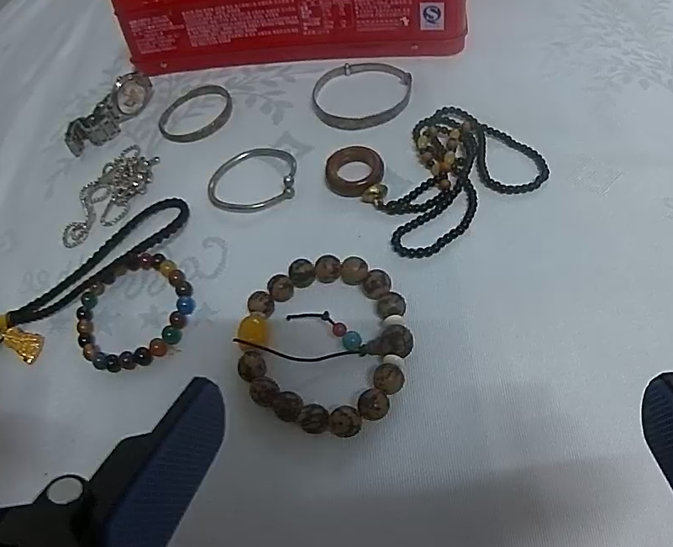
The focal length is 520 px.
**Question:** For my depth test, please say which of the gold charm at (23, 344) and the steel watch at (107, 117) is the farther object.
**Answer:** The steel watch.

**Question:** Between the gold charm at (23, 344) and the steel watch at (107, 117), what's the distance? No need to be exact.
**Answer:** About 16 cm.

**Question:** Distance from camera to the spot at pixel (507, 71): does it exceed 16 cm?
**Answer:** Yes.

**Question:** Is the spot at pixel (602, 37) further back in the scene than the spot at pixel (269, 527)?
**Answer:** Yes.

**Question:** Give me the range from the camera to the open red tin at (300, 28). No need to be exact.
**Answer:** About 31 cm.

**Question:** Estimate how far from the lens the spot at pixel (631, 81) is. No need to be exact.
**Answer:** About 27 cm.

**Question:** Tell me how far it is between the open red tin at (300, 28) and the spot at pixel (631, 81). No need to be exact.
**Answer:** About 22 cm.

